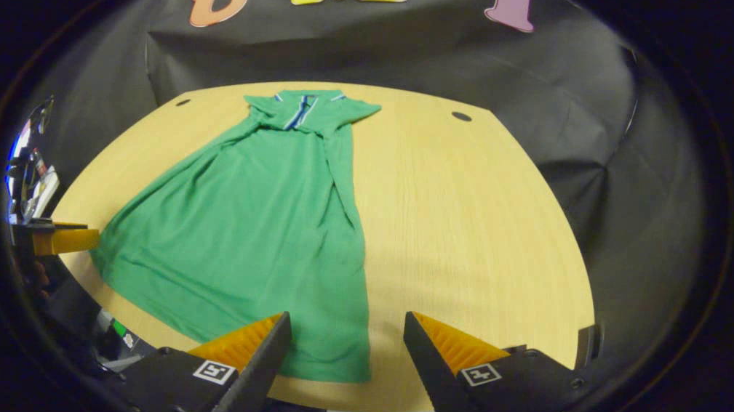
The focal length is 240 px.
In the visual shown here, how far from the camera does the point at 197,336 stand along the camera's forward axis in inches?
5.06

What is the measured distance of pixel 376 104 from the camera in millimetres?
481

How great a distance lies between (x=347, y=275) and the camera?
0.200m

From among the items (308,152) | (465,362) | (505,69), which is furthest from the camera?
(505,69)

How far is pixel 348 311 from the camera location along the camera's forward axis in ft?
0.575

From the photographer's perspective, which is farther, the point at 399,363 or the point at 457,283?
the point at 457,283

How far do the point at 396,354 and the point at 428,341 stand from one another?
0.072 metres

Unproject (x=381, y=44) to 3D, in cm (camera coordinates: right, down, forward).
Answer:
(5.6, -54.3, 52.8)

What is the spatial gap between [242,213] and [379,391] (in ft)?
0.794

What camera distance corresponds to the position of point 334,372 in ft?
0.443

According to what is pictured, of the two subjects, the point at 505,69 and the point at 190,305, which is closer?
the point at 190,305

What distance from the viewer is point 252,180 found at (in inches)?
10.62

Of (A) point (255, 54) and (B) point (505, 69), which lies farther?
(A) point (255, 54)

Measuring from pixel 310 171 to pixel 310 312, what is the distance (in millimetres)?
193

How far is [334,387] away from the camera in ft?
0.410

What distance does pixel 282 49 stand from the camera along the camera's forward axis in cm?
55.5

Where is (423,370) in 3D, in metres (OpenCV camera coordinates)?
(0.034, 0.101, 0.095)

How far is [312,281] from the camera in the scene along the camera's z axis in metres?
0.189

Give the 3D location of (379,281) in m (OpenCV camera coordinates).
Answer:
(0.012, 0.077, 0.201)

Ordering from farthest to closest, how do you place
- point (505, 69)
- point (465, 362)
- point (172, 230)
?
point (505, 69)
point (172, 230)
point (465, 362)

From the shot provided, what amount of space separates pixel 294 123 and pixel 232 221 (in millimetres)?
238

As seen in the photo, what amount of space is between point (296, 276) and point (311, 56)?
0.737m

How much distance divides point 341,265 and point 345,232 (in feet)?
0.135
